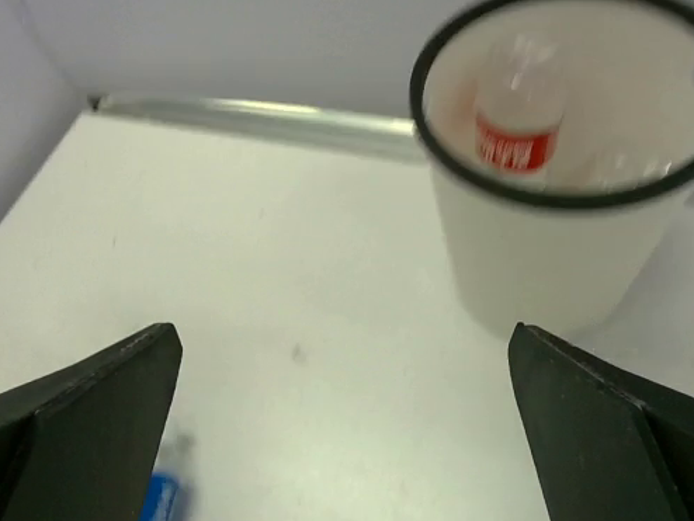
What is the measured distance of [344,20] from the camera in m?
0.58

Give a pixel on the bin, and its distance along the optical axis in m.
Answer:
[557,260], 0.360 m

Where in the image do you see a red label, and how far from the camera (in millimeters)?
[514, 132], 400 millimeters

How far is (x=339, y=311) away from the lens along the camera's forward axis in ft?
1.83

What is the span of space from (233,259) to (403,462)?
0.937 ft

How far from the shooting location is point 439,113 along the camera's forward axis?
0.38 meters

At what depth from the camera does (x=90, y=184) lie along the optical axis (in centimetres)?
72.8

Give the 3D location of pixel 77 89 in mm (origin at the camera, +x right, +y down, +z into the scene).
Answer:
(-419, -267, 850)

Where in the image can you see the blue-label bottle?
(159, 513)

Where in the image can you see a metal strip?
(263, 118)

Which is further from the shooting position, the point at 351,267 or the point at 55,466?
the point at 351,267

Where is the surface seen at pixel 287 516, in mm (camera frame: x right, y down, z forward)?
(-51, 217, 469)

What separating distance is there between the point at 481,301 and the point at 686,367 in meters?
0.18

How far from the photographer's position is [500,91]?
41.0 cm

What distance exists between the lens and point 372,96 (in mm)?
664

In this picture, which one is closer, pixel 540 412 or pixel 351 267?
pixel 540 412

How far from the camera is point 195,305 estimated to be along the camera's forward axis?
0.60m

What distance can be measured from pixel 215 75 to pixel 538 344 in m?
0.70

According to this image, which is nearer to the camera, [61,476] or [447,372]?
[61,476]

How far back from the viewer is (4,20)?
72.0 centimetres

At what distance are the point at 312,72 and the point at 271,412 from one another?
39.8 cm
